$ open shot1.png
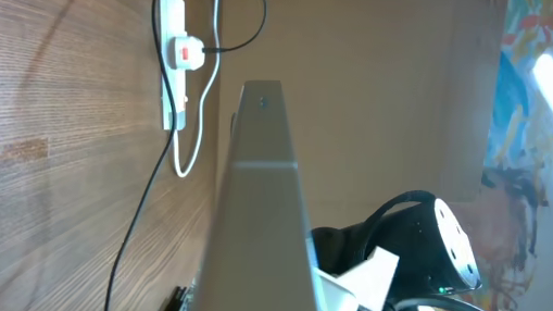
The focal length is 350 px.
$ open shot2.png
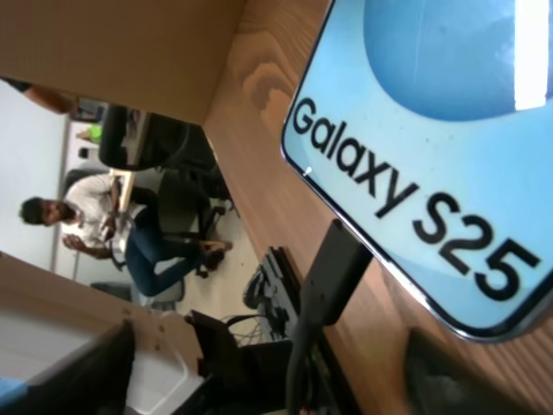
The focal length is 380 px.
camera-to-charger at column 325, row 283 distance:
9 cm.
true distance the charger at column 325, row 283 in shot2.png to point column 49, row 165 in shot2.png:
302 cm.
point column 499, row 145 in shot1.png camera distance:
252 cm.
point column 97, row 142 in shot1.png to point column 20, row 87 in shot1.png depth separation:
11 cm.
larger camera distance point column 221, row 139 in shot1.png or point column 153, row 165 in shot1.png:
Point column 221, row 139 in shot1.png.
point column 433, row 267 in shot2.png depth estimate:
6 cm.
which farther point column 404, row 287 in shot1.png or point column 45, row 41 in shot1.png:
Point column 45, row 41 in shot1.png.
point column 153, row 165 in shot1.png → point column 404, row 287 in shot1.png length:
42 cm.
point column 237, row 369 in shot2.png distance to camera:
31 cm.
